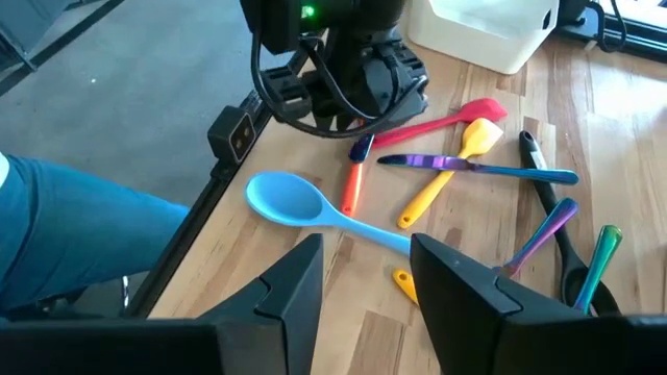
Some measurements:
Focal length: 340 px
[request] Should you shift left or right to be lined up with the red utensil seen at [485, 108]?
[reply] right
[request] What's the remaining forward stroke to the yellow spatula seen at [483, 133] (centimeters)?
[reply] 33.3 cm
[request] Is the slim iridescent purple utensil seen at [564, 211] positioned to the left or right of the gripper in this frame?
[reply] right
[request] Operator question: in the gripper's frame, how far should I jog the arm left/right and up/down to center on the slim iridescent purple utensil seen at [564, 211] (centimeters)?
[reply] right: 23.3 cm / down: 9.7 cm
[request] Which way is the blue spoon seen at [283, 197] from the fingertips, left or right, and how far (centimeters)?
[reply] left: 7.0 cm
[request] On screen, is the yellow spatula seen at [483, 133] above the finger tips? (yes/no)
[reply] yes
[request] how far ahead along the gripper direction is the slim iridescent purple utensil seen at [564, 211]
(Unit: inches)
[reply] 9.2 in
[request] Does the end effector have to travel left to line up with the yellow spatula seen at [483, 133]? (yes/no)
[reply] no
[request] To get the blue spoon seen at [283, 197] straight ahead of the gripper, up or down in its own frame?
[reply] down
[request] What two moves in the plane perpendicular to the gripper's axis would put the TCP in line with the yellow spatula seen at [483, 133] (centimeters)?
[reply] right: 17.3 cm / down: 3.1 cm
